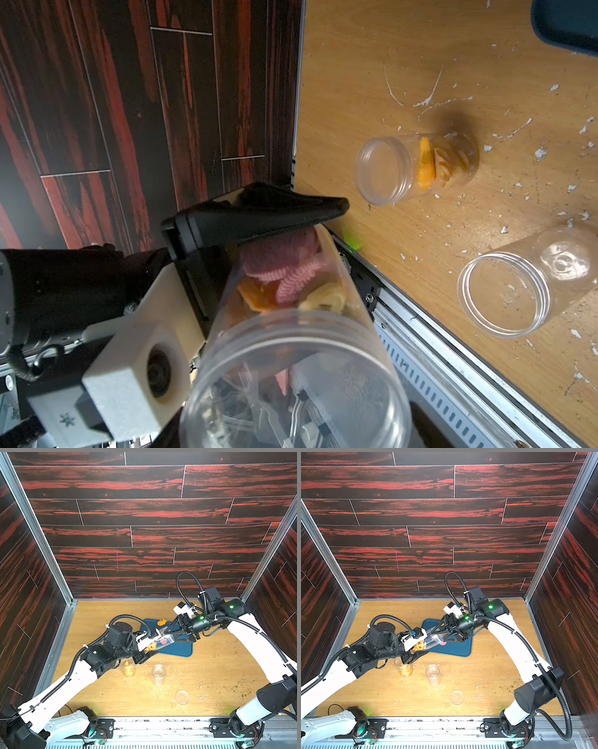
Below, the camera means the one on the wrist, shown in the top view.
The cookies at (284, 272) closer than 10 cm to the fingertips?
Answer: yes
